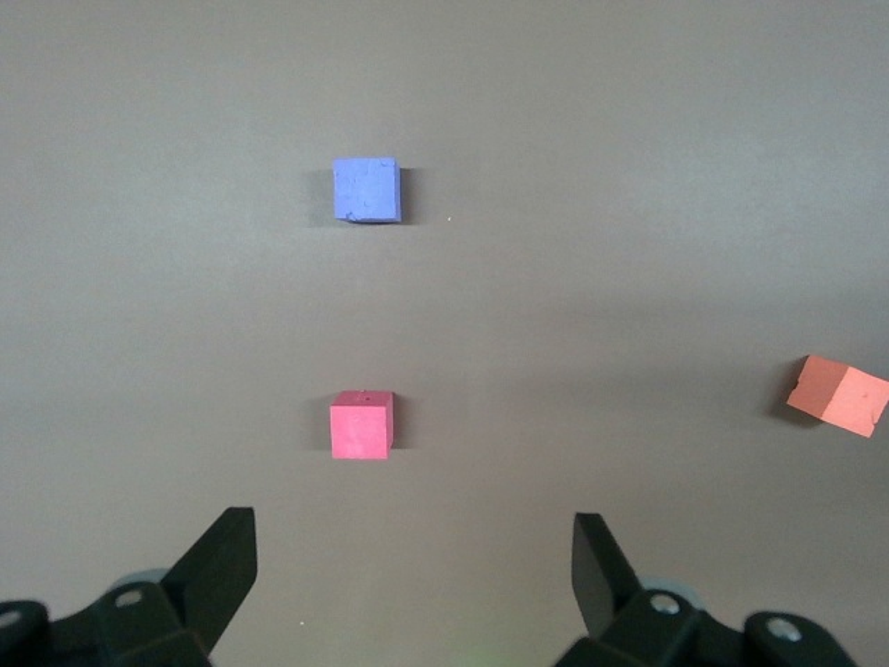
- so is the small matte purple-blue cube near [366, 181] more than 80 centimetres from the fingertips in a straight line or what? (yes/no)
- No
- Would a straight-line move of 20 centimetres from the gripper's fingertips be too short to reach the small matte pinkish-red cube near [363, 434]? (yes/no)
- Yes
